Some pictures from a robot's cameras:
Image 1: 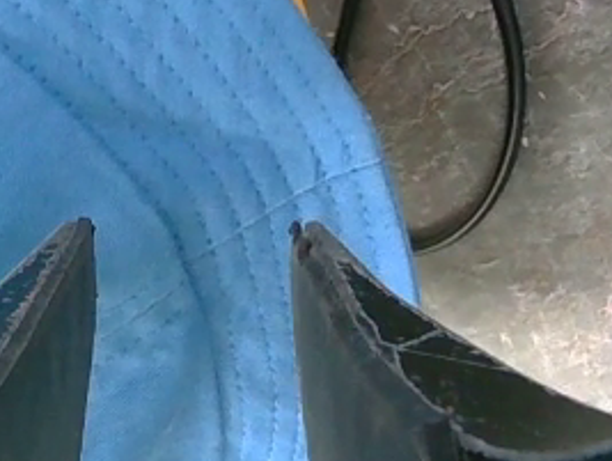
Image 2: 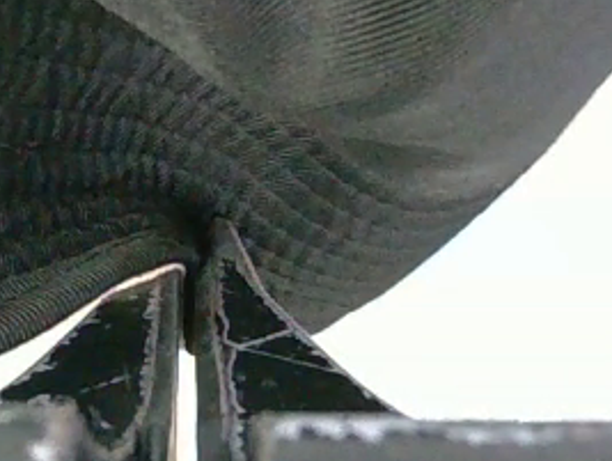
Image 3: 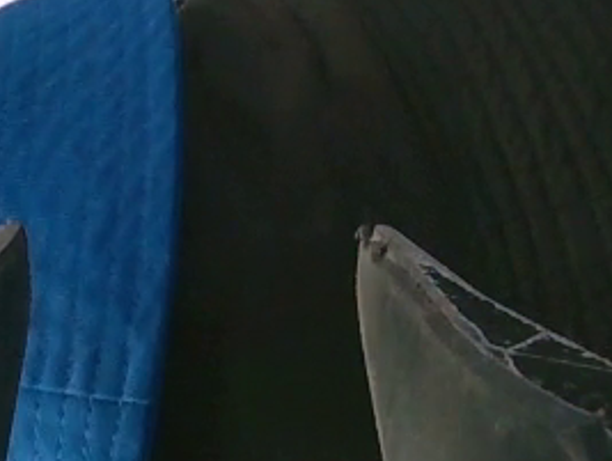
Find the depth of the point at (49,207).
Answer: 19 cm
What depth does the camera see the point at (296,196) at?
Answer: 20 cm
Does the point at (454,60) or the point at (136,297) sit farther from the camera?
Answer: the point at (454,60)
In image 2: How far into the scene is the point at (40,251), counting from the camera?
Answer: 13 cm
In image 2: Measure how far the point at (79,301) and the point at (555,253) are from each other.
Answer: 24 cm
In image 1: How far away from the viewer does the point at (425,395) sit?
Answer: 8 cm
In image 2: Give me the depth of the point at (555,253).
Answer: 33 cm
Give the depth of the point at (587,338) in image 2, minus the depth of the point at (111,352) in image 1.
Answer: 16 cm
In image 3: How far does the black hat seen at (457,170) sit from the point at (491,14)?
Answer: 4 cm
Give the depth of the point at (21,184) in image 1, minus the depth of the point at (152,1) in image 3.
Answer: -4 cm
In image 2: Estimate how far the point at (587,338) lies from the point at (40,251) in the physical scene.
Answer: 26 cm
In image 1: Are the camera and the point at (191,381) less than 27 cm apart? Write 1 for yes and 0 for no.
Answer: 1
